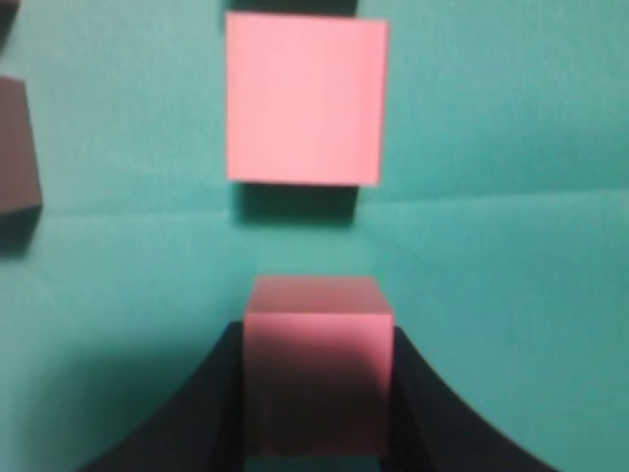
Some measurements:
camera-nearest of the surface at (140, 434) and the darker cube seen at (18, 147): the surface at (140, 434)
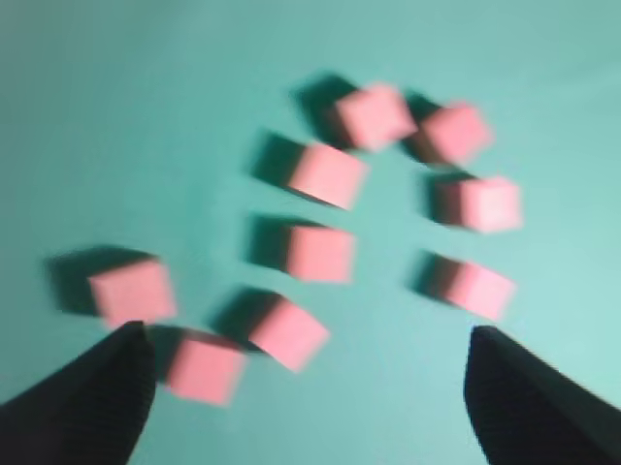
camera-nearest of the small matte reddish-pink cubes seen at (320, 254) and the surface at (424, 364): the small matte reddish-pink cubes seen at (320, 254)
